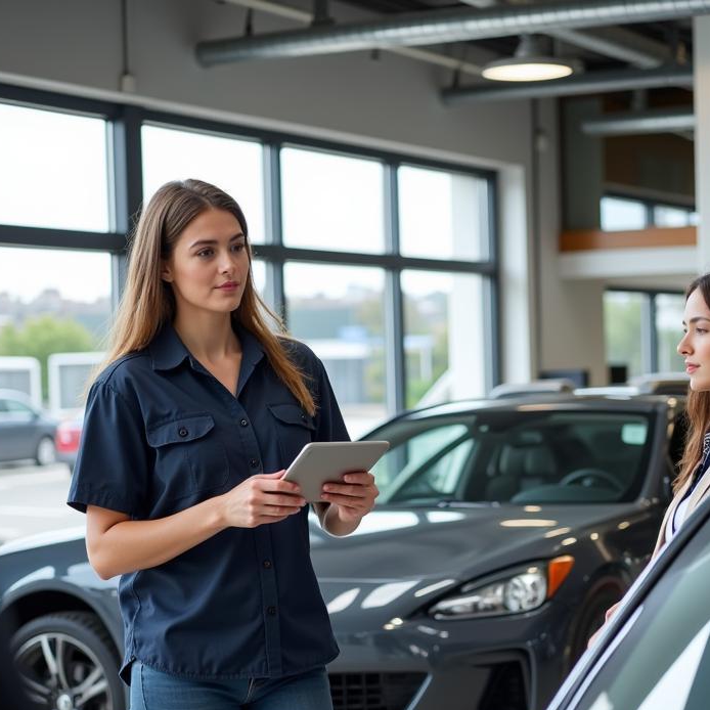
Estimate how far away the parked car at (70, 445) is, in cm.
1002.3
